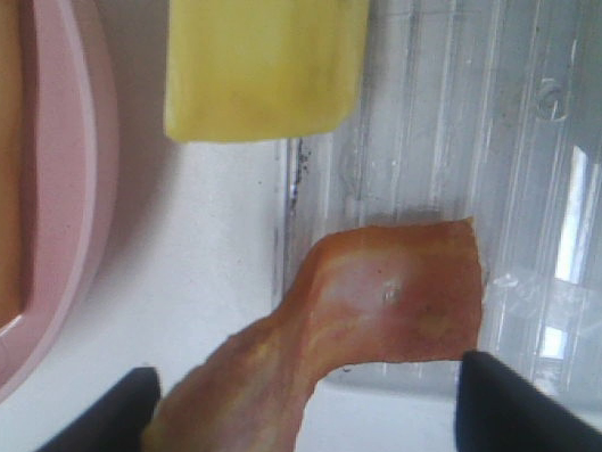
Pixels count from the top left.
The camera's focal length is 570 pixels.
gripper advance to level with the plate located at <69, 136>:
64 mm
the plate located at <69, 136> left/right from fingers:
64 mm left
